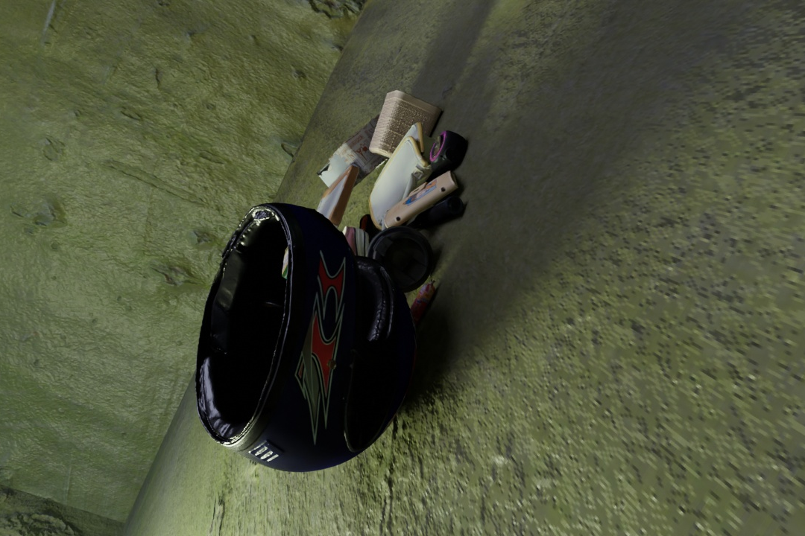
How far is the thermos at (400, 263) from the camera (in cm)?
97.8
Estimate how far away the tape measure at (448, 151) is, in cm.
102.1
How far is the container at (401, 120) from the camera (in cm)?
122.5
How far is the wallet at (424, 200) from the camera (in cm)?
99.7
